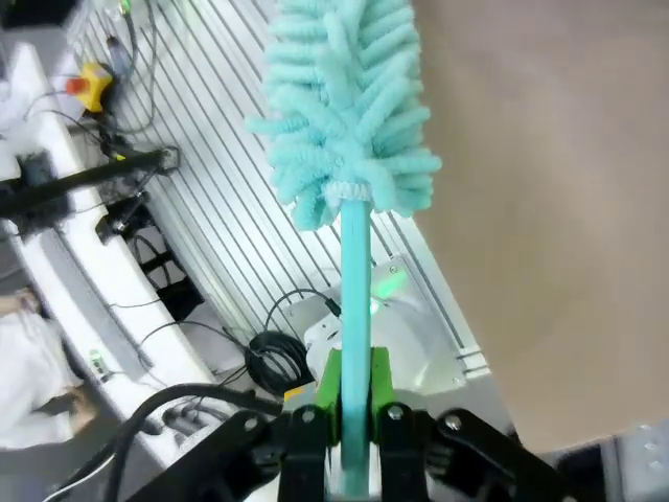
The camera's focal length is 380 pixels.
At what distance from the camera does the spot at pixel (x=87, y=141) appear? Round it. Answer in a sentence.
That's 61 centimeters.
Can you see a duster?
Yep.
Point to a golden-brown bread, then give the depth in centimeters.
I can't tell, because I don't see any golden-brown bread.
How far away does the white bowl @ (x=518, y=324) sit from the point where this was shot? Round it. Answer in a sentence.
The camera can't see the white bowl from here.
